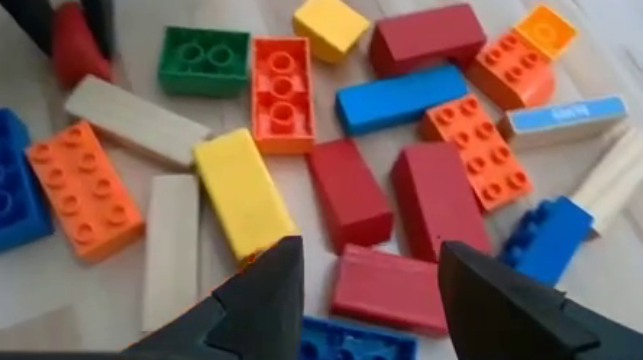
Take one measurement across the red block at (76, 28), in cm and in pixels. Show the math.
Real span ≈ 3.9 cm
Edges: (72, 2), (84, 76)
Apparent span = √((84 - 72)² + (76 - 2)²) = 75 px
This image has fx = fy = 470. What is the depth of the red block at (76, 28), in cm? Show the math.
Depth = focal length · real span / apparent span = 470 · 3.9 / 75 = 24.4 cm
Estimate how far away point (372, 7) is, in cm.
30.7
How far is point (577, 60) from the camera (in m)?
0.310
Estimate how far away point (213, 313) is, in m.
0.068
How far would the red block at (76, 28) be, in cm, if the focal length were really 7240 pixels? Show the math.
Depth = focal length · real span / apparent span = 7240 · 3.9 / 75 = 376.5 cm
